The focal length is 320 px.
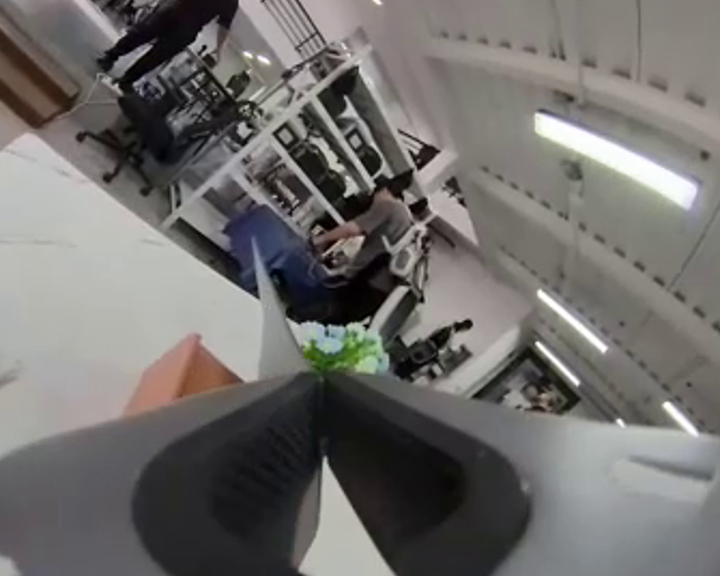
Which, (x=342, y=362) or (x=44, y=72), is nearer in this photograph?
(x=342, y=362)

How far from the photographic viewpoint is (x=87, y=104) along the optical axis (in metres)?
1.649

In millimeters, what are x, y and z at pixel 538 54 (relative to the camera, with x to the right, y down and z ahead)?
(1377, -1607, 1866)

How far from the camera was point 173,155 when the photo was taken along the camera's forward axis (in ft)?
6.061

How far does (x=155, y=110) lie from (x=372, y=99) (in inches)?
64.59

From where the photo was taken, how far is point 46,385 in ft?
0.586

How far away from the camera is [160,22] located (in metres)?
1.779

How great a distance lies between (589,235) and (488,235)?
191.1 centimetres

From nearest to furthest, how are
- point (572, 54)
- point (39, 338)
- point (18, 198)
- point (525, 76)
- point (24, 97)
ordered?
point (39, 338) → point (18, 198) → point (24, 97) → point (572, 54) → point (525, 76)

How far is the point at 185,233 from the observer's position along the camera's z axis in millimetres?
2239

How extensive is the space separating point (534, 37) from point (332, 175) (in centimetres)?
191.9

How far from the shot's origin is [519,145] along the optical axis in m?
3.031

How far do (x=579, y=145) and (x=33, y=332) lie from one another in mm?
2625

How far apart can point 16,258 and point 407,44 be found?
344.1 cm

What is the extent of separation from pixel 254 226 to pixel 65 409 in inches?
83.45

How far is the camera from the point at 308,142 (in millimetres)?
2366

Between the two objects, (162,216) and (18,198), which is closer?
(18,198)

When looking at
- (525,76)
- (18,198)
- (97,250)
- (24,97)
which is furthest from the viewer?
(525,76)

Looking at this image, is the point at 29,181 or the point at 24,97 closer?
the point at 29,181

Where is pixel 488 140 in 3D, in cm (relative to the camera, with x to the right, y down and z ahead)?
(153.2, -162.6, 340.5)

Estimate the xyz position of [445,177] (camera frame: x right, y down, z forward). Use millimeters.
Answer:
(1117, -1362, 3921)

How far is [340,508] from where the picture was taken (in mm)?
430

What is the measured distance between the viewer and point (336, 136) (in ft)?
7.515
